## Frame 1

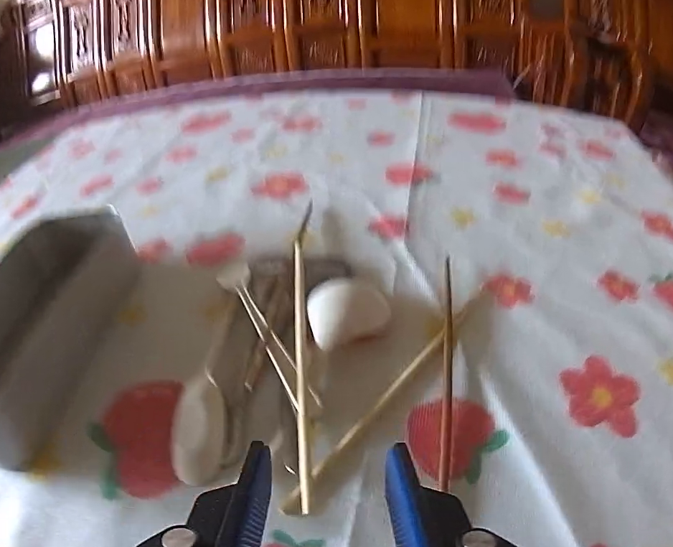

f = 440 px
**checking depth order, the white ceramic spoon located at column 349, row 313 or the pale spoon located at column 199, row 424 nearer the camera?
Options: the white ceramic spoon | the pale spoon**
the pale spoon

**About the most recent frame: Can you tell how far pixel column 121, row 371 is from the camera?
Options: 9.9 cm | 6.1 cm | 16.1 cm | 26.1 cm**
26.1 cm

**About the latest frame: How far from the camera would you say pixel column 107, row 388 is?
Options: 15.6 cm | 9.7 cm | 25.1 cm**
25.1 cm

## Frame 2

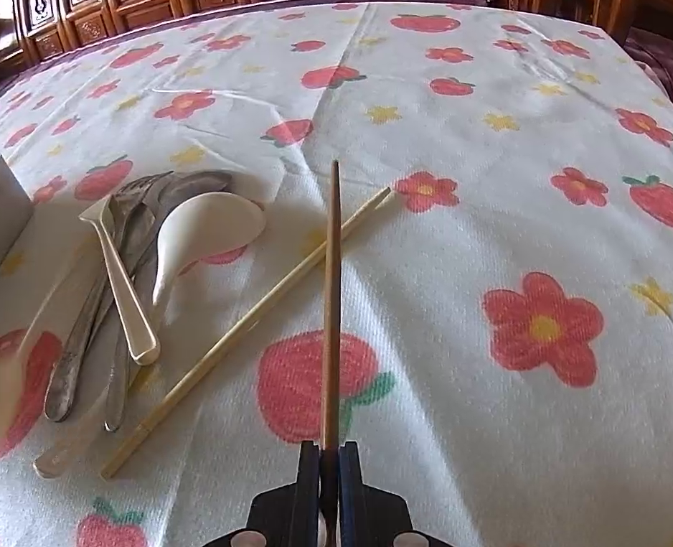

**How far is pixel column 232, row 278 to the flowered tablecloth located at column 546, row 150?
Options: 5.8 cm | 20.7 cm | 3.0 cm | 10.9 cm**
20.7 cm

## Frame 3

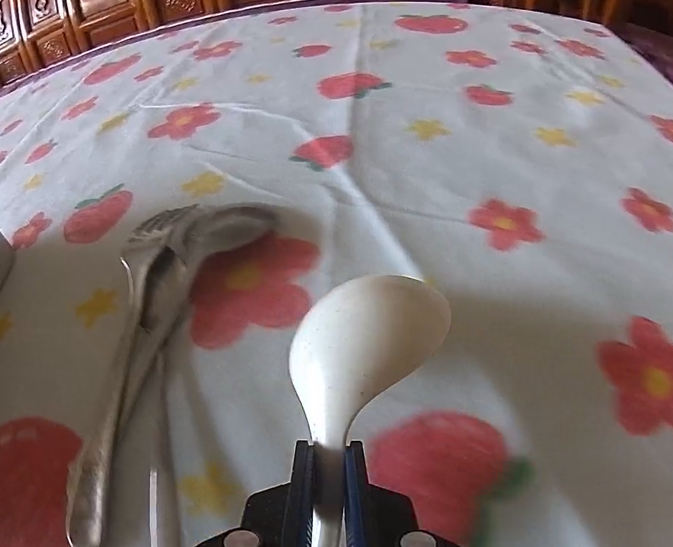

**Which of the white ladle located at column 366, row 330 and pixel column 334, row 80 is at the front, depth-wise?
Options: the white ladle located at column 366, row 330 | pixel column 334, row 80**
the white ladle located at column 366, row 330

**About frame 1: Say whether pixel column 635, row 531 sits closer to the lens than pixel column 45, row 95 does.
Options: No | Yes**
Yes

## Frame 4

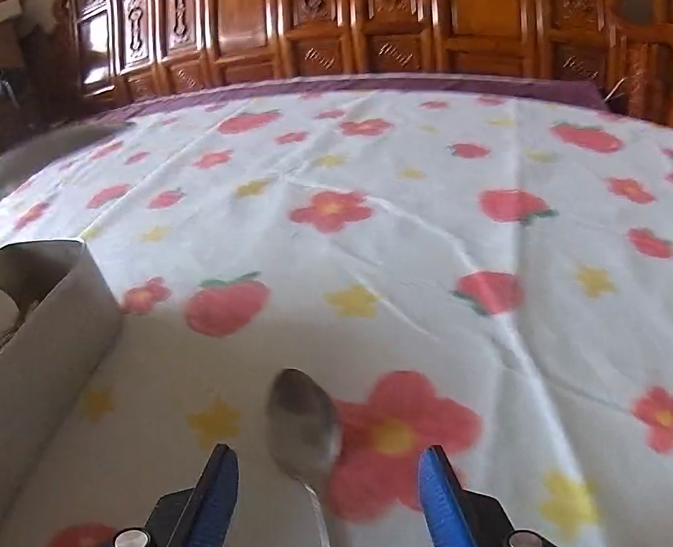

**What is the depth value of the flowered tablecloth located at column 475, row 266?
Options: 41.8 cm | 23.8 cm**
23.8 cm

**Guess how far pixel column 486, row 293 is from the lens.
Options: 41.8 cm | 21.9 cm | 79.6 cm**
21.9 cm

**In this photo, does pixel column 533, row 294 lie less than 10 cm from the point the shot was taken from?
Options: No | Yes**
No

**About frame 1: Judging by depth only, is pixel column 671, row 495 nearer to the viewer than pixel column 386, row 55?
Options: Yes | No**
Yes

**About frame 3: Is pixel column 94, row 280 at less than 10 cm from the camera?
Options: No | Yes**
No

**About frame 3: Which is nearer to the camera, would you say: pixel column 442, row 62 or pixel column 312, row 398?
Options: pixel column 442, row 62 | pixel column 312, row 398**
pixel column 312, row 398

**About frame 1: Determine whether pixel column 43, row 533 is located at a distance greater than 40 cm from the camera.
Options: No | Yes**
No

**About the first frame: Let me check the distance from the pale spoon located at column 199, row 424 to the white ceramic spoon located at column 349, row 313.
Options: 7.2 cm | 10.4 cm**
10.4 cm

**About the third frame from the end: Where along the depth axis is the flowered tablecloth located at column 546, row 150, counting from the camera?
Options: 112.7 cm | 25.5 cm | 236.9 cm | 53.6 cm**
25.5 cm

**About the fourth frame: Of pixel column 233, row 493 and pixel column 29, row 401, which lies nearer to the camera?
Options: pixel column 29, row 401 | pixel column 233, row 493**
pixel column 233, row 493

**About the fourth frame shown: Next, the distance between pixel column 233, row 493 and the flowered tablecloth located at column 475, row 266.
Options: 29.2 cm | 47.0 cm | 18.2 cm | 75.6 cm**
18.2 cm

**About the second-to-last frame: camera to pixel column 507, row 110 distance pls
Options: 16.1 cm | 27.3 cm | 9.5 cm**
27.3 cm

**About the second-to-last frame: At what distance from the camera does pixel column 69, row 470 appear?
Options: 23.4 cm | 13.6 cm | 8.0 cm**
13.6 cm

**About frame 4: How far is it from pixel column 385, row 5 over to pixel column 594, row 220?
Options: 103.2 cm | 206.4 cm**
103.2 cm

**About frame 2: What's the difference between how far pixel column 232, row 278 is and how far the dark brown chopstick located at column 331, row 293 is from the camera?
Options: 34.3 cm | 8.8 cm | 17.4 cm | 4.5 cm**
4.5 cm

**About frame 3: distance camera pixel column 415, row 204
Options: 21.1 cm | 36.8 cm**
21.1 cm

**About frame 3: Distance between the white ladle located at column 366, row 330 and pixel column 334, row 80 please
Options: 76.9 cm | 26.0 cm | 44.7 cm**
26.0 cm

